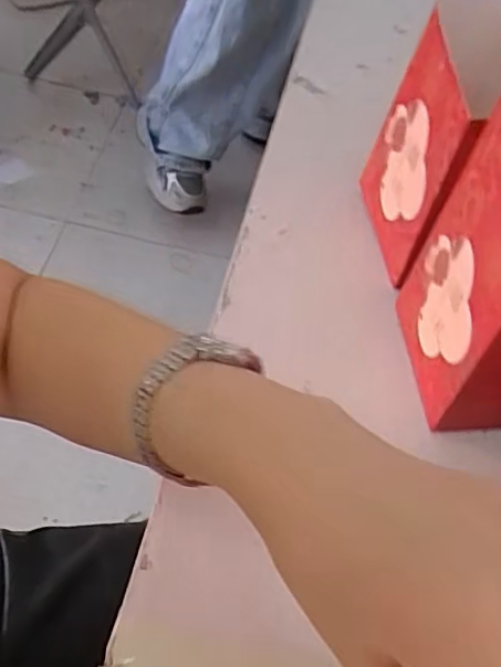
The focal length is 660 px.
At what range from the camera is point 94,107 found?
5.800 feet

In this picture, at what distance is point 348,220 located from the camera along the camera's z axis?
50.6cm

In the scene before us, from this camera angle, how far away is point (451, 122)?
1.290 ft

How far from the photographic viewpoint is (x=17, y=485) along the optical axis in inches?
46.71

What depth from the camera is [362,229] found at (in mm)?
498

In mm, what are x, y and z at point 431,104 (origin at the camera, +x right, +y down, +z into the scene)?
(98, -118, 411)

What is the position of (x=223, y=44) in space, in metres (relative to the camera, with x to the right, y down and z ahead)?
(-0.056, -0.490, 1.335)

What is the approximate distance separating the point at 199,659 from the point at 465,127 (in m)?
0.304

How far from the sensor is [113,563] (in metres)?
0.513

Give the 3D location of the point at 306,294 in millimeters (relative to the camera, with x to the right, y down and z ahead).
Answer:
(38, -20, 484)

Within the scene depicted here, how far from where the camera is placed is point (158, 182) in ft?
4.829

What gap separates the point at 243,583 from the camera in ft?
1.074

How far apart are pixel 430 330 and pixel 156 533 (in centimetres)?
19.5

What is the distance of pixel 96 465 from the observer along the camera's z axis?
1141 mm
